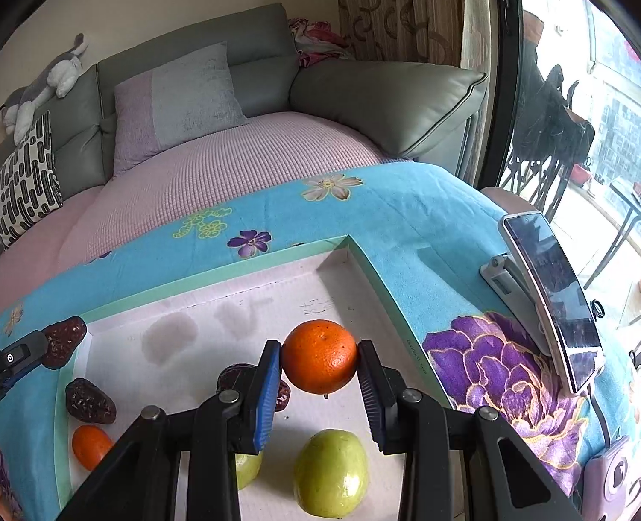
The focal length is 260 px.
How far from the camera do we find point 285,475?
0.116 m

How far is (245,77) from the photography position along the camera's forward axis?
703 millimetres

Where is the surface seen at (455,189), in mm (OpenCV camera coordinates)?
(188, -102, 323)

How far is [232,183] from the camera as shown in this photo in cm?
38.8

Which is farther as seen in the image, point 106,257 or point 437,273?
point 106,257

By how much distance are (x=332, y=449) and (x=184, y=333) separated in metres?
0.153

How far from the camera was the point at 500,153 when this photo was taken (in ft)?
2.331

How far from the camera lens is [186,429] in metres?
0.062

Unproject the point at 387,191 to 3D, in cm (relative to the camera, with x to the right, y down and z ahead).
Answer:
(8.7, -9.1, 32.5)

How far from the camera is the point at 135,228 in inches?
13.50

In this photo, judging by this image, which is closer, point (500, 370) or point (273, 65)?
point (500, 370)

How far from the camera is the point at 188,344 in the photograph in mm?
185

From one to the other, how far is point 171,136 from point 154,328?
583 mm

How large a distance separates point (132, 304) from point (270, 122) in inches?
22.43

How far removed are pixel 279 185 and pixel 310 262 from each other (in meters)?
0.173

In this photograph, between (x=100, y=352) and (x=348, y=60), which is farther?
(x=348, y=60)

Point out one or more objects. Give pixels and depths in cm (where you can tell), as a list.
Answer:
- green-rimmed tray (375,280): 19.2 cm
- partly hidden date (232,377)
- stand (518,301): 18.4 cm
- small orange (89,446)

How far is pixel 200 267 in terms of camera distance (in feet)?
0.821
